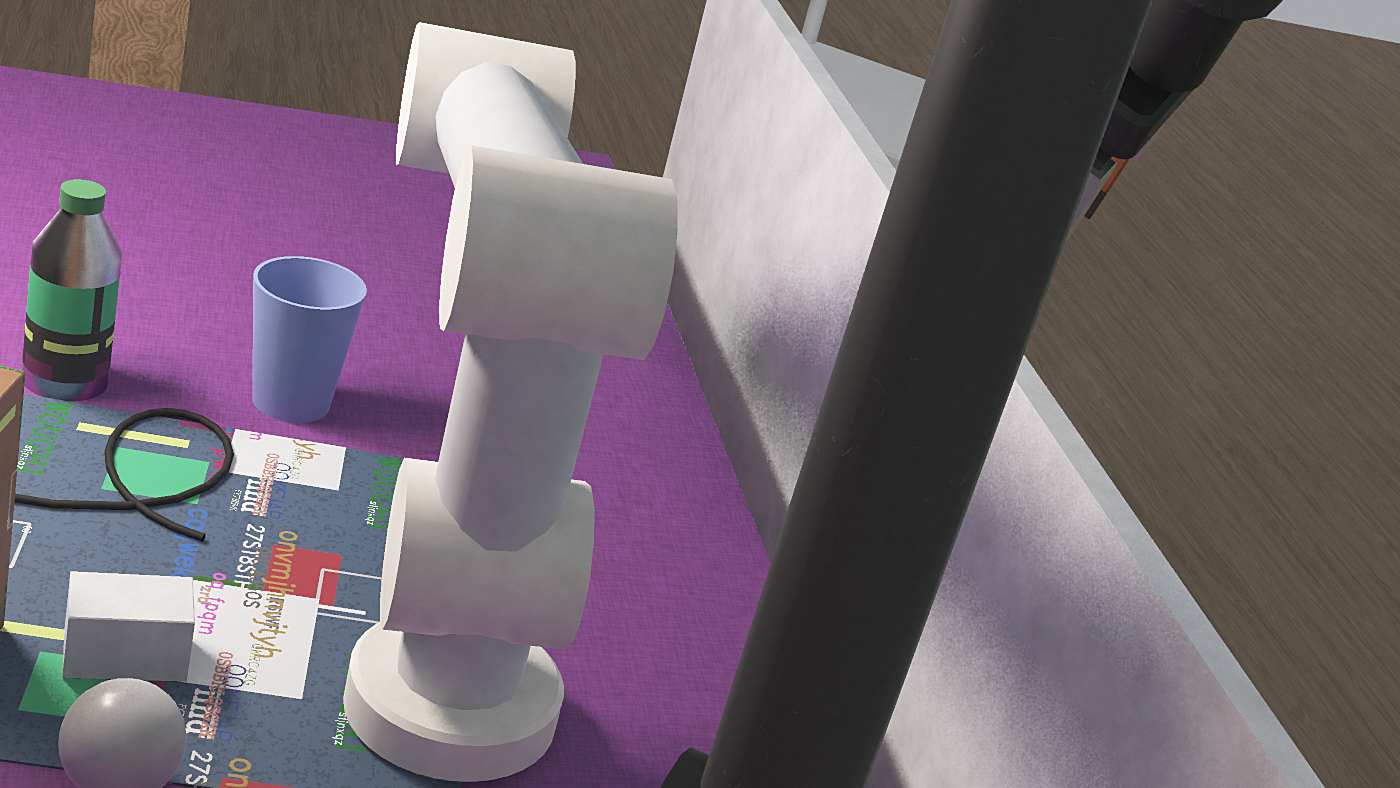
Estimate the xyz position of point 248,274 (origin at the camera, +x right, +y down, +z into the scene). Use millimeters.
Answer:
(-381, -101, 1624)

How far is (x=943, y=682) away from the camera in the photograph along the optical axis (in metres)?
1.275

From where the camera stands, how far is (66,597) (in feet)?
3.913

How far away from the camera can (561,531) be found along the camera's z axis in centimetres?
109.3

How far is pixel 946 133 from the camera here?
69.8 centimetres

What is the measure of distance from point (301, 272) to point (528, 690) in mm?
437

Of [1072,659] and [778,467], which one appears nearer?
[1072,659]

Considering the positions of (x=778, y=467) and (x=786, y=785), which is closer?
(x=786, y=785)

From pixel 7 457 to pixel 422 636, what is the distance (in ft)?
0.832

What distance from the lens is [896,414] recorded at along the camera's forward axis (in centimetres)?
73.5

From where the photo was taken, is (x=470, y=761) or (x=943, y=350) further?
(x=470, y=761)

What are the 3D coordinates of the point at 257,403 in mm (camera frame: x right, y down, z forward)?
(-331, 7, 1439)

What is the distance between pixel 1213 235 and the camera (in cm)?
434.5

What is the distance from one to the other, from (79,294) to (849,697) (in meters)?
0.772

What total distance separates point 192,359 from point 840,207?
524 millimetres

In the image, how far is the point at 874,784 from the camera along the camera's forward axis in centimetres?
136.6

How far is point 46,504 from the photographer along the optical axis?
4.152ft
